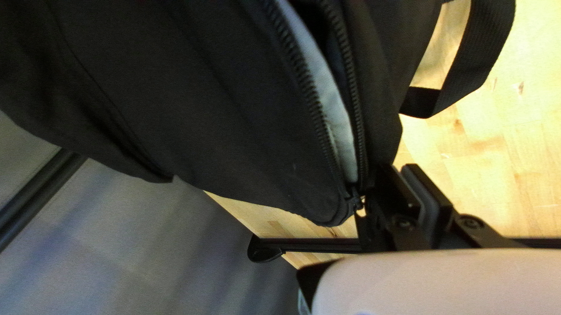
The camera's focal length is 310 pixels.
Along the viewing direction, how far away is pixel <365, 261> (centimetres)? 7.9 centimetres
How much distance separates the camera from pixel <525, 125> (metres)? 0.270 metres
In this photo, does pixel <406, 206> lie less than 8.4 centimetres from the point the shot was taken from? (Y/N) N
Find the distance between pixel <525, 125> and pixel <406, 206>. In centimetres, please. 22.7 centimetres
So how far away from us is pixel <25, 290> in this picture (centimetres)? 49.8 centimetres
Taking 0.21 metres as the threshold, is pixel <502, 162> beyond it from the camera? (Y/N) Y
